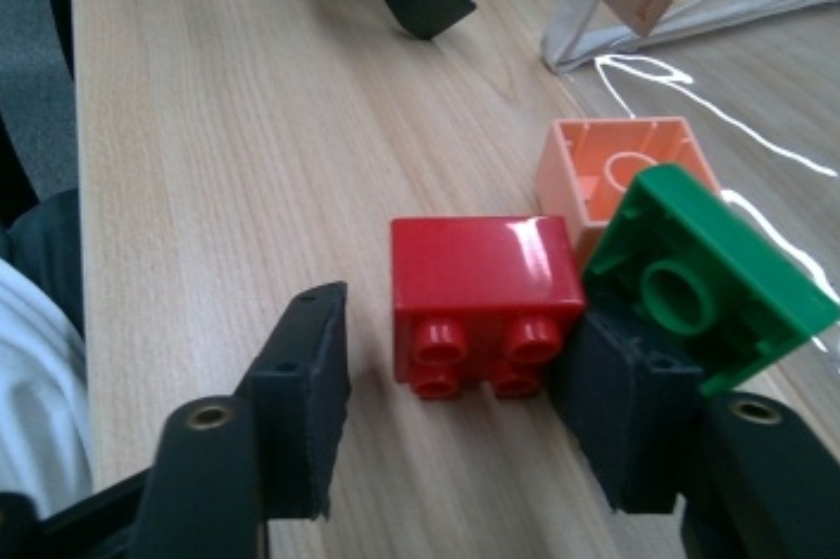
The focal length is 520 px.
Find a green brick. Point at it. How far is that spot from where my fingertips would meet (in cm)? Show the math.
Where the fingertips would meet: at (449, 325), depth ≈ 11.2 cm
Green brick: at (705, 279), depth ≈ 7.7 cm
Forward = object depth − fingertip depth = 7.7 − 11.2 = -3.5 cm
Right of the fingertips ≈ 3.5 cm
Down from the fingertips ≈ -0.9 cm
Total distance = √(forward² + right² + down²) = √((-3.5)² + 3.5² + (-0.9)²) = 5.0 cm
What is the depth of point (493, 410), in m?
0.107
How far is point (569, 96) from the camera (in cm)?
15.9
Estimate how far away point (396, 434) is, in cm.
10.4
